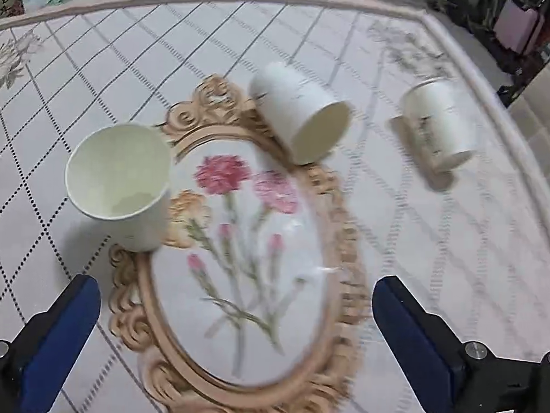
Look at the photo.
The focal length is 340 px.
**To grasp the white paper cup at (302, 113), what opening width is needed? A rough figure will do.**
6 cm

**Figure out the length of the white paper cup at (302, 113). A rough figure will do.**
10 cm

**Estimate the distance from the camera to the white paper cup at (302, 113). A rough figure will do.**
28 cm

